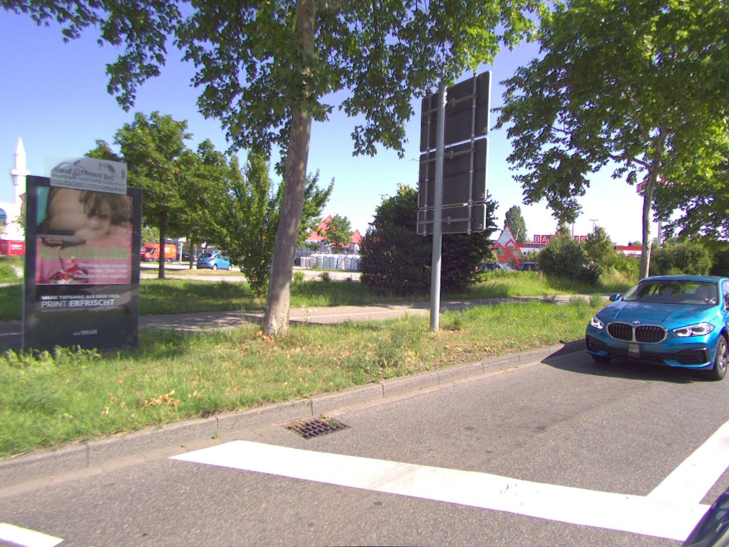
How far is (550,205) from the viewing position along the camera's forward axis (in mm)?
19406

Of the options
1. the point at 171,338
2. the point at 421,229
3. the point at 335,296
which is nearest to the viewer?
the point at 171,338

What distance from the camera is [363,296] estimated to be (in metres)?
16.1

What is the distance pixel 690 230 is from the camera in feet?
87.4

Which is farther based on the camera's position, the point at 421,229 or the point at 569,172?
the point at 569,172

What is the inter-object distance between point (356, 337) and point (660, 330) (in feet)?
15.4

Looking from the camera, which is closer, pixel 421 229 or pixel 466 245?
pixel 421 229

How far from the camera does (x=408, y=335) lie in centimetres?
838

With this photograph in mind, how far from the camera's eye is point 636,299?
7675 mm

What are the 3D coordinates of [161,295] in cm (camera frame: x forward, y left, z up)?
(1468, 649, -66)

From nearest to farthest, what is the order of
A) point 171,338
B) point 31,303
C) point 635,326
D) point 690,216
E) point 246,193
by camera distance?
point 31,303, point 635,326, point 171,338, point 246,193, point 690,216

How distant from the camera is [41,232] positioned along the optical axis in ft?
20.2

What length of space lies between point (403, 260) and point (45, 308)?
1360cm

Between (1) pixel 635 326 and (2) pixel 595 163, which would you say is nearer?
(1) pixel 635 326

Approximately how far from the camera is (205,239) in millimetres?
14751

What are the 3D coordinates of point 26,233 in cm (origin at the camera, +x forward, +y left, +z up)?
(594, 437, 50)

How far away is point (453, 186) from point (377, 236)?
31.4ft

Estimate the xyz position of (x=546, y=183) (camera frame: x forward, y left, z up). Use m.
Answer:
(16.80, -6.84, 3.26)

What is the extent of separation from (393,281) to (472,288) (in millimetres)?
4417

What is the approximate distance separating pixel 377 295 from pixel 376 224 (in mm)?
3302

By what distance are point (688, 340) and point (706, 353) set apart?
293mm

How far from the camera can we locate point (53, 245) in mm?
6279

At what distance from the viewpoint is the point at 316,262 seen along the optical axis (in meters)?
51.4
